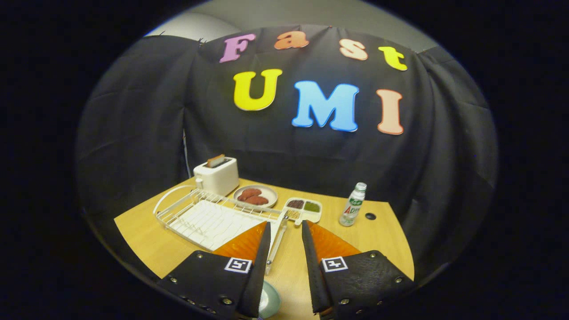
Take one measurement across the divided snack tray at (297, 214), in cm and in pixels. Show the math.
Real span ≈ 15.5 cm
Edge pixels: (282, 209), (321, 215)
Span in the image = √((321 − 282)² + (215 − 209)²) = 39 px
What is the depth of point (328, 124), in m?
0.704
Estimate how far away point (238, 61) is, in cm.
67.8
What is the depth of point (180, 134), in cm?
88.1
